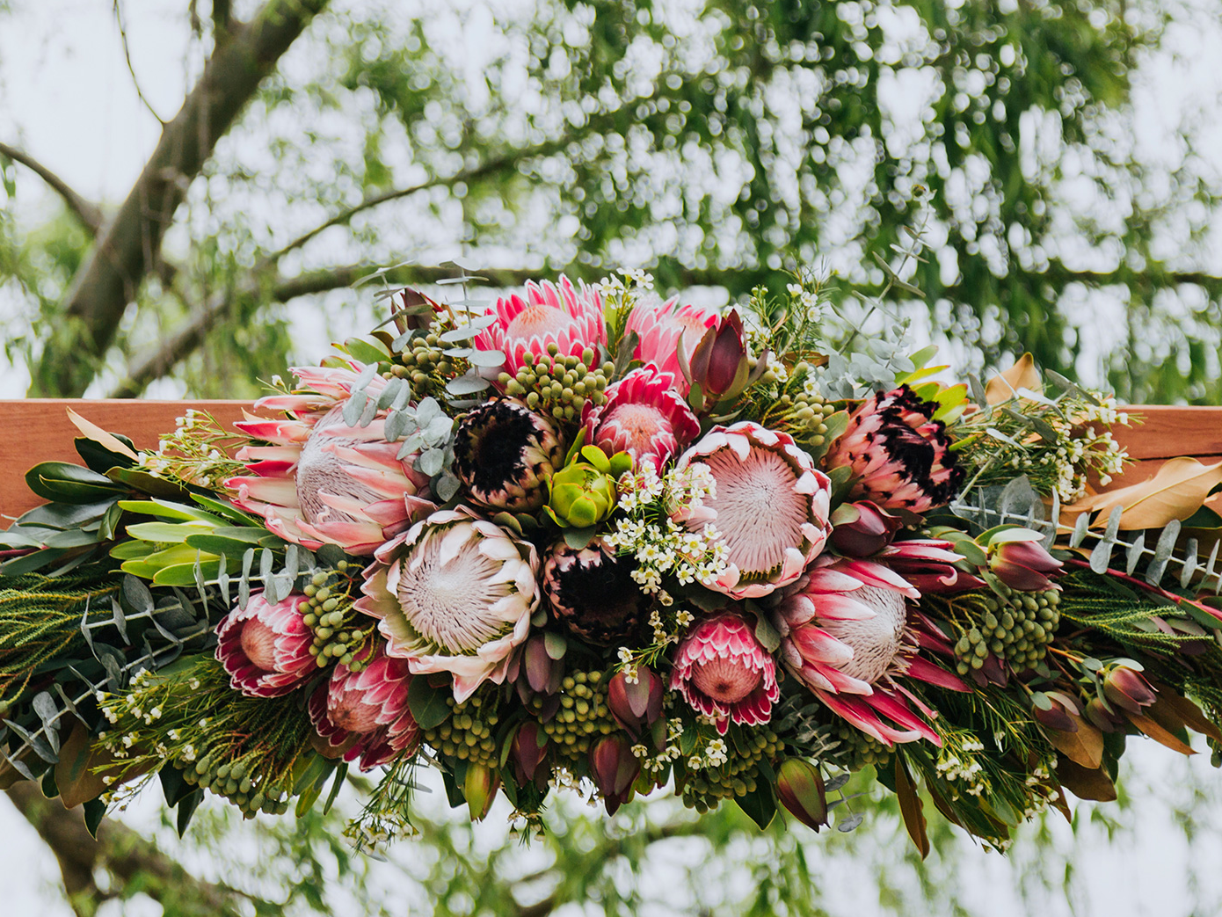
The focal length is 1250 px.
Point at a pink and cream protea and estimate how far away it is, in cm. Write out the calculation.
Pixel: (324, 475)
Edges: (235, 425), (410, 519)
Apparent size = √((410 - 235)² + (519 - 425)²) = 199 px
True size ≈ 13.4 cm
Distance = focal length × true size / apparent size = 1250 × 13.4 / 199 = 84.2 cm
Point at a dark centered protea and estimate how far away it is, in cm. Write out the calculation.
Pixel: (896, 454)
Edges: (847, 422), (954, 492)
Apparent size = √((954 - 847)² + (492 - 422)²) = 128 px
True size ≈ 8.8 cm
Distance = focal length × true size / apparent size = 1250 × 8.8 / 128 = 85.9 cm
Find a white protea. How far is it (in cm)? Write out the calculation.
Pixel: (454, 598)
Edges: (409, 529), (505, 679)
Apparent size = √((505 - 409)² + (679 - 529)²) = 178 px
True size ≈ 11.5 cm
Distance = focal length × true size / apparent size = 1250 × 11.5 / 178 = 80.8 cm
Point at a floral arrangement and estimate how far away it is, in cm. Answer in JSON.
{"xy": [599, 580], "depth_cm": 81.0}
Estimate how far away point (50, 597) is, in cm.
87.3
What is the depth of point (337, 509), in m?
0.828
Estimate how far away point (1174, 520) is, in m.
0.885
